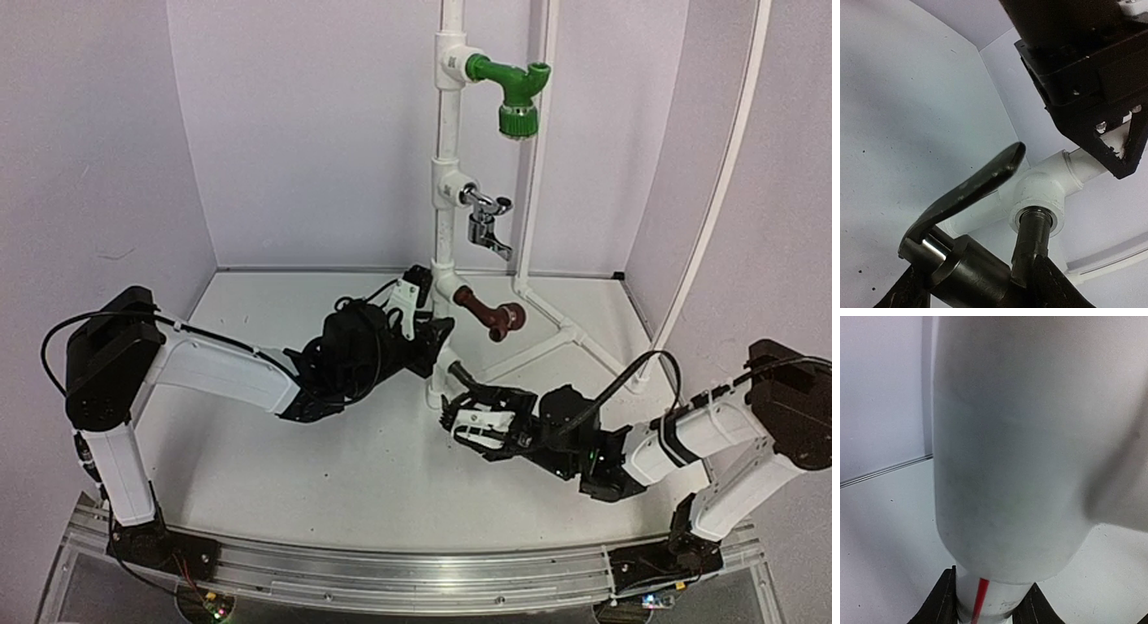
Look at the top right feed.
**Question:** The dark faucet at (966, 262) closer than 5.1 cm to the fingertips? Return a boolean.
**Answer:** true

